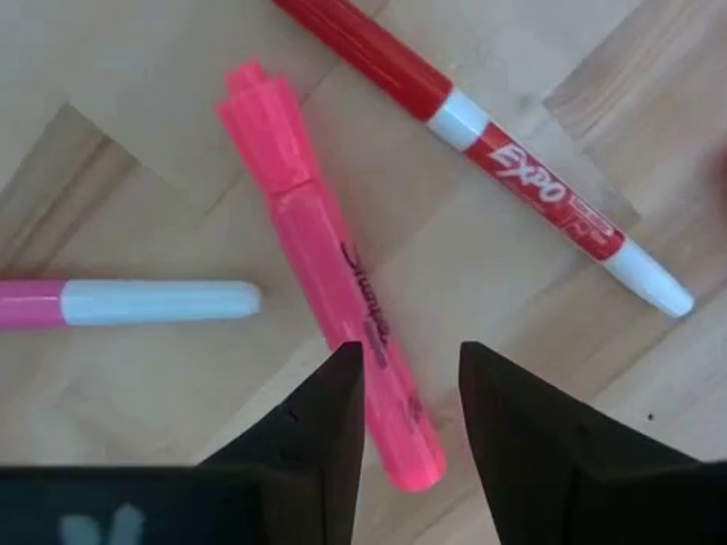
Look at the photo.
<question>Which direction, left or right as seen by the camera, moves the pink marker near (31, 303) horizontally farther from the slim red marker near (367, 46)?</question>
<answer>left</answer>
<question>From the camera's view, which way should the pink highlighter near (258, 112) be slid if it is meant to get closer to the pink marker near (31, 303) sideways: right or left?</question>
<answer>left</answer>
<question>After rotating the image 180 degrees, would the pink marker near (31, 303) be shown higher than the slim red marker near (367, 46)?</question>
<answer>yes</answer>
